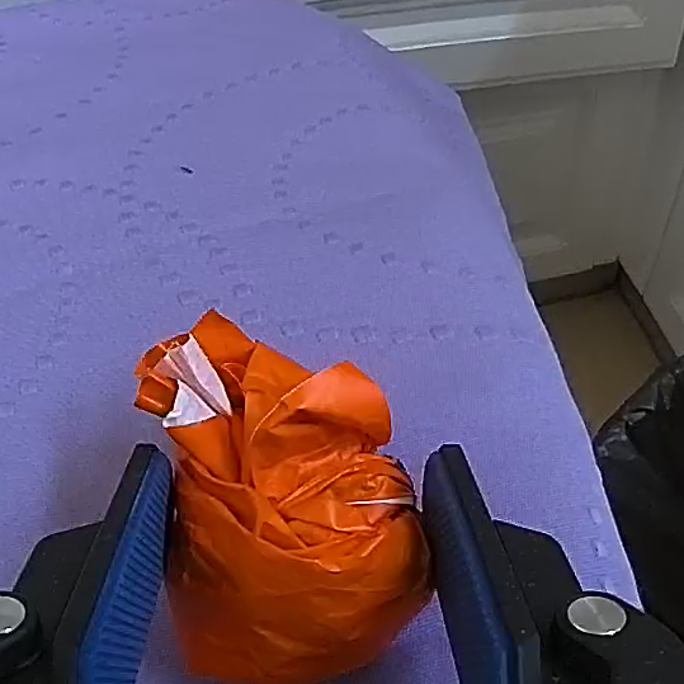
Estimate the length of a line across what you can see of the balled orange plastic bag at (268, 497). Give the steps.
True span ≈ 3.4 cm
Edges: (173, 513), (408, 475)
Span in the image = √((408 − 173)² + (513 − 475)²) = 238 px
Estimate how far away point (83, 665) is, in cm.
7.2
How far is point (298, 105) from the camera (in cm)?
24.4
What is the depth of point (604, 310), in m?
0.917
